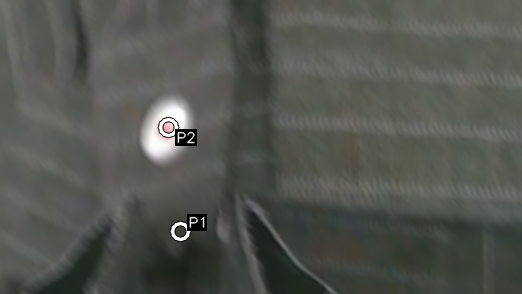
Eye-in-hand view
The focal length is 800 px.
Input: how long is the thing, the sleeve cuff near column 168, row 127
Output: 50 millimeters.
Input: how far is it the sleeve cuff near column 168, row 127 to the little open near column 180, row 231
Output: 26 millimeters.
